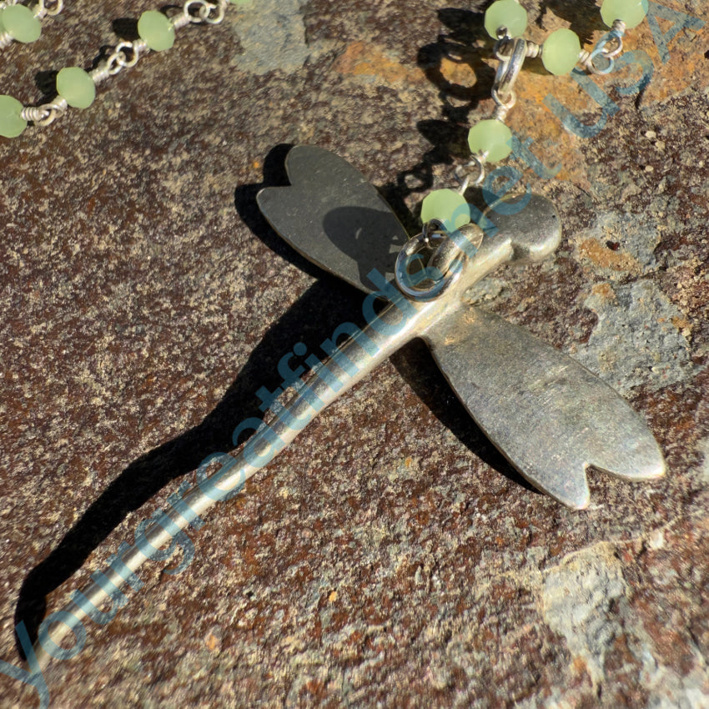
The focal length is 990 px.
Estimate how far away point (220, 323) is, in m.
0.089
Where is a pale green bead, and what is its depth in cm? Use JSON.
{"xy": [446, 208], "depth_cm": 8.4}
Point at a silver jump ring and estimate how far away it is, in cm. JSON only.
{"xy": [414, 254], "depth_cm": 8.5}
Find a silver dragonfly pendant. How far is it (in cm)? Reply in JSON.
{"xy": [455, 331], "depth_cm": 8.3}
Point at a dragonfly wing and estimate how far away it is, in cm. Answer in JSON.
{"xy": [541, 406], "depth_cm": 8.0}
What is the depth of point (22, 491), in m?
0.086
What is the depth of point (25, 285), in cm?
9.2
